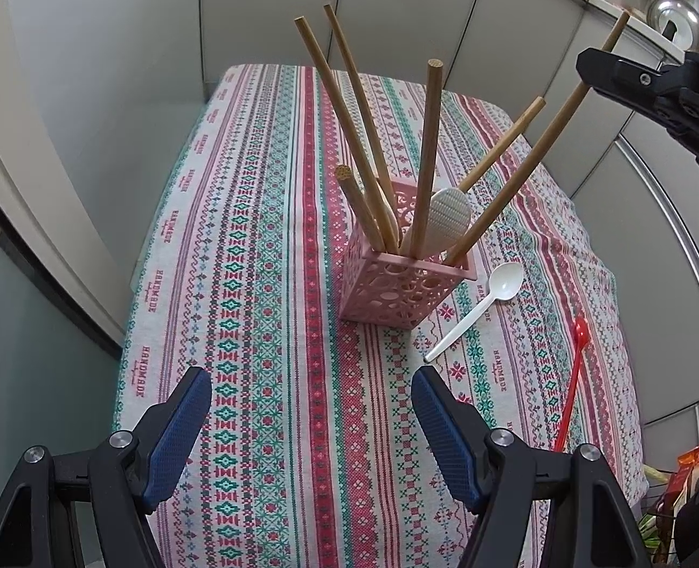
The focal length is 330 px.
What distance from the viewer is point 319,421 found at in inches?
9.19

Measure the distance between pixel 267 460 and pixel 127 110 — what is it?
0.616 metres

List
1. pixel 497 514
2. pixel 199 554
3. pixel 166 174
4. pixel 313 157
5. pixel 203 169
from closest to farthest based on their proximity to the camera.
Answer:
pixel 497 514
pixel 199 554
pixel 203 169
pixel 313 157
pixel 166 174

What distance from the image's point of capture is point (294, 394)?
0.784ft

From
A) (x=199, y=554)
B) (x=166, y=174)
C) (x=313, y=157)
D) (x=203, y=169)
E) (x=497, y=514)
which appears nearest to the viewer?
(x=497, y=514)

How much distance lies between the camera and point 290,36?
782mm

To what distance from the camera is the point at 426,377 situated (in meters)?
0.106

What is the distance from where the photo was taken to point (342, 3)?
700mm

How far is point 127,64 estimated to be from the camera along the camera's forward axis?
39.8 centimetres

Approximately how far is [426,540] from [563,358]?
0.798 feet

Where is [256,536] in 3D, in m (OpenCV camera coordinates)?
(-0.059, 0.176, 0.175)

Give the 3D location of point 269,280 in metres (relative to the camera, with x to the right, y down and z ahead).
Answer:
(-0.069, -0.003, 0.283)

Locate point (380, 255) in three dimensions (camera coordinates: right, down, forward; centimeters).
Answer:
(1.8, -1.7, 19.6)

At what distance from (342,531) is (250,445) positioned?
0.094m

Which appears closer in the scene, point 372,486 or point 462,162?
point 372,486

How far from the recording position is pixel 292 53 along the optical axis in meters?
0.836

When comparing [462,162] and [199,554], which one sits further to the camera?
[462,162]

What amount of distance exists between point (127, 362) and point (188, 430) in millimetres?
181

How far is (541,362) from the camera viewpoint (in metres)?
0.306

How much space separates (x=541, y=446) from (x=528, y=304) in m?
0.158

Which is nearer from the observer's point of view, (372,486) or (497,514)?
(497,514)

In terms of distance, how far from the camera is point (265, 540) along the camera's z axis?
175mm

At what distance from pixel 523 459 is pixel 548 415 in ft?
0.930
